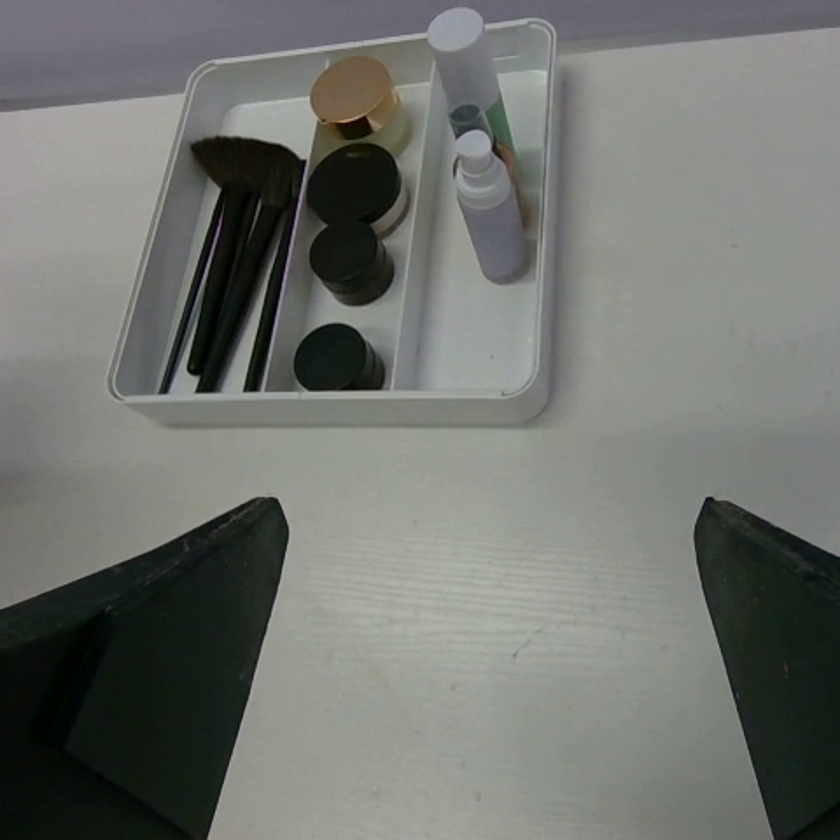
The white tray located at (336, 408) stays where it is. Does the white bottle located at (492, 210) need to be moved left or right to reach it?
[A] left [B] right
[A] left
If the robot picked up the white bottle located at (492, 210), would it need to carry it left or right to reach the gold-lidded jar located at (354, 97)?
[A] left [B] right
[A] left
If the robot picked up the gold-lidded jar located at (354, 97), which way would it have to carry it in the image to reach the white tray located at (336, 408), down or up?
[A] up [B] down
[B] down
Picture-wise, does getting the white bottle located at (492, 210) to the white tray located at (336, 408) require moving it down or up?
[A] down [B] up
[A] down
